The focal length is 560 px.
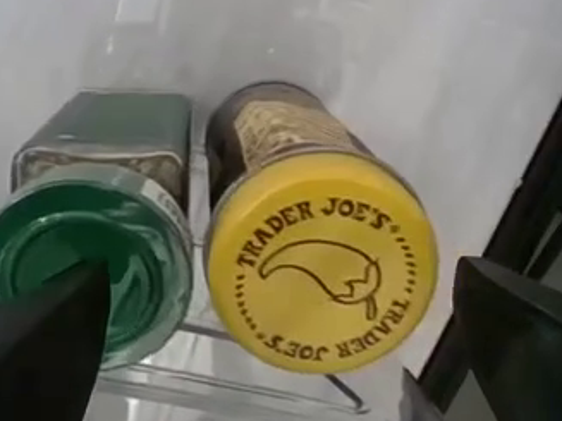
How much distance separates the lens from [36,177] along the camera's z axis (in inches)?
4.46

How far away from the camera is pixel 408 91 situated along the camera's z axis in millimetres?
216

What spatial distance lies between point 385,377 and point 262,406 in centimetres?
5.9

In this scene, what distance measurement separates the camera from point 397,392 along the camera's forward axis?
271 millimetres

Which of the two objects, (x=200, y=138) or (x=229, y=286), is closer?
(x=229, y=286)

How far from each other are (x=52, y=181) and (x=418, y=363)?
0.21 metres

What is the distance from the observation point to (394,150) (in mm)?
225

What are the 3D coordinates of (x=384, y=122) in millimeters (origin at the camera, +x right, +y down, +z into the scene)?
(40, -34, 220)

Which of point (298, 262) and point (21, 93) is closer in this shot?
point (298, 262)

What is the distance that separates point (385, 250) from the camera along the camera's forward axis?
0.382 ft

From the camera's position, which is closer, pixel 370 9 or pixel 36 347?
pixel 36 347

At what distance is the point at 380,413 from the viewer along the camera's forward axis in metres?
0.28

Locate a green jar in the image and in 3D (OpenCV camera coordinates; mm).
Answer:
(88,225), at (-38, 3, 106)

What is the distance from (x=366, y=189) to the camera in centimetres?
11.1

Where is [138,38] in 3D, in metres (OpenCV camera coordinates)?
(-0.051, -0.062, 0.194)

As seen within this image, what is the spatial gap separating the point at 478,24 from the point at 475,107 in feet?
0.10

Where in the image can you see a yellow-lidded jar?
(318, 256)

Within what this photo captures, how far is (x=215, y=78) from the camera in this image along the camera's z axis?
204 millimetres

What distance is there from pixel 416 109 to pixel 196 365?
0.14 meters
